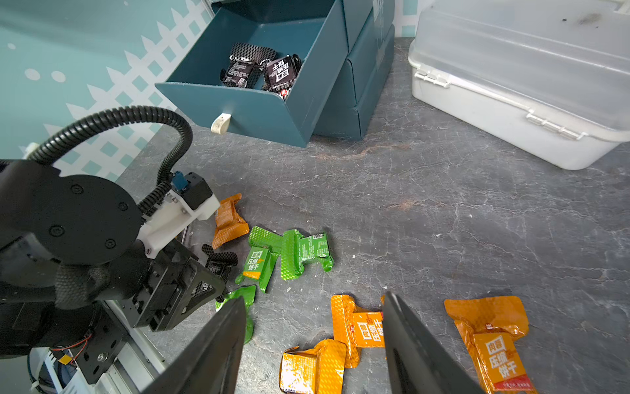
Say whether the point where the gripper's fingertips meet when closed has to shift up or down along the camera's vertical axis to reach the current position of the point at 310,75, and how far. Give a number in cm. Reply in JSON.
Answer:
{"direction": "up", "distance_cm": 15.3}

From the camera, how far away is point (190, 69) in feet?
0.950

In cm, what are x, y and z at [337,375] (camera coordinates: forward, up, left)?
(24.0, -18.8, -3.0)

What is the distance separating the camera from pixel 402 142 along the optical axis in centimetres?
37.3

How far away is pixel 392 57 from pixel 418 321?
1.567ft

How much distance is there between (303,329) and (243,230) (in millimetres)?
172

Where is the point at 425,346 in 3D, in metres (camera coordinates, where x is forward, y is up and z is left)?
(0.070, -0.046, -0.037)

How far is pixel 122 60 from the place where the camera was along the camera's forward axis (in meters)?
0.567

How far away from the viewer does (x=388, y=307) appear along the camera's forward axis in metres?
0.094

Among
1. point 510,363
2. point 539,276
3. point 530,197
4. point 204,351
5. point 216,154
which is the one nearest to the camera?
point 204,351

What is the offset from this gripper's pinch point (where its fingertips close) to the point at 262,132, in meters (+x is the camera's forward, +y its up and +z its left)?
(0.146, 0.110, 0.053)

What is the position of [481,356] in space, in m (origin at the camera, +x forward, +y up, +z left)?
(0.213, -0.150, -0.166)

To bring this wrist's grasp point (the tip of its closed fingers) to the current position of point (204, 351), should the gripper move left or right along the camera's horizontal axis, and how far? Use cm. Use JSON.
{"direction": "left", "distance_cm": 3.0}

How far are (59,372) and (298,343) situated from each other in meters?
0.414

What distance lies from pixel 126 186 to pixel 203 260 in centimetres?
34.1

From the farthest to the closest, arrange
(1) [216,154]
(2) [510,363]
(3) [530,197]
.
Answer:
(1) [216,154]
(3) [530,197]
(2) [510,363]

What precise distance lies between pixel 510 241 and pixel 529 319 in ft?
0.256

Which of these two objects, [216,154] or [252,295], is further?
[216,154]

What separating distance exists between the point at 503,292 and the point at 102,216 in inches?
14.90

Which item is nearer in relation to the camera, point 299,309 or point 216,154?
point 299,309

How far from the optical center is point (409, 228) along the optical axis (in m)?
0.304

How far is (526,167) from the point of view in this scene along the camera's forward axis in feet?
0.973

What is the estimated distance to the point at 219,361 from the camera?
0.066 meters

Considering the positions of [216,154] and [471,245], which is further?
[216,154]

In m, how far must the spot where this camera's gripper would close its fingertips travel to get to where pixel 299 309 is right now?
0.227

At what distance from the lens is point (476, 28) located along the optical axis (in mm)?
263

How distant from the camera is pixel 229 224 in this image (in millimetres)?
383
